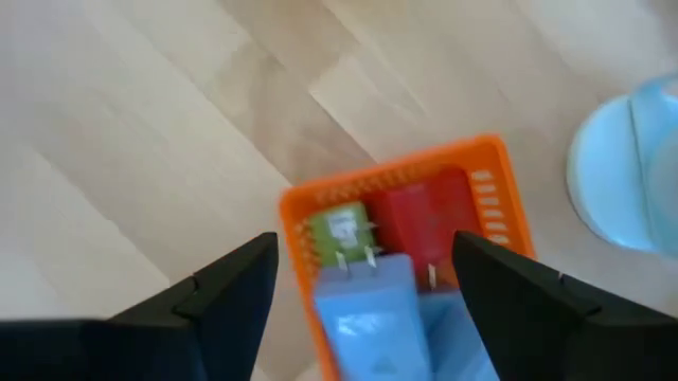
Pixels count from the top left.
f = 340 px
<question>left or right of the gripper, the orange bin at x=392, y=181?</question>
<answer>It's right for the orange bin.</answer>
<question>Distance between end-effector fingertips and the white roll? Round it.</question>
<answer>About 0.21 m from the white roll.</answer>
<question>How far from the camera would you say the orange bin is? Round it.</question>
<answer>Somewhere near 0.18 m.</answer>
